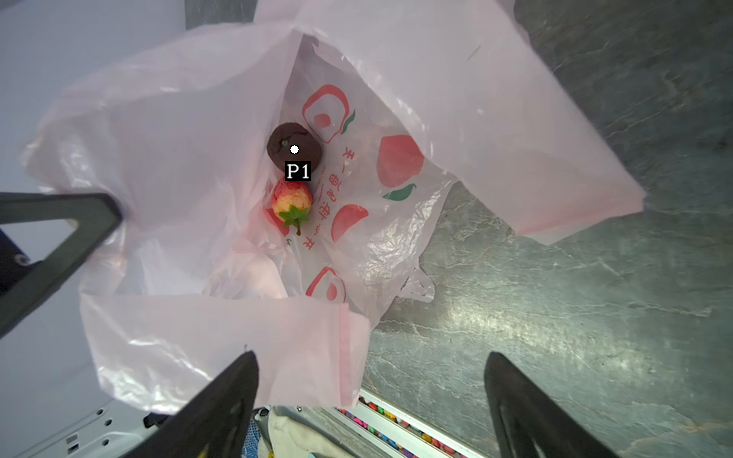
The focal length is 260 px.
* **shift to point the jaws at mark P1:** 8.7 centimeters to the left, 2.7 centimeters up
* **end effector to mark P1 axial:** 23.5 centimeters
